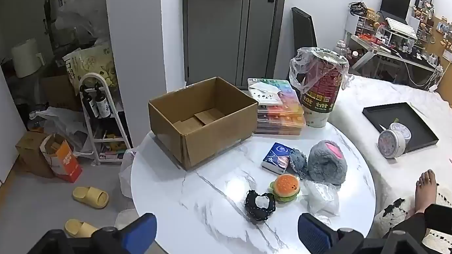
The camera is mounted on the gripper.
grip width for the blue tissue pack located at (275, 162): 2.1 in
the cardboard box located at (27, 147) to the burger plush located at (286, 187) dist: 59.7 in
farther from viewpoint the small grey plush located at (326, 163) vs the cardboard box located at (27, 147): the cardboard box
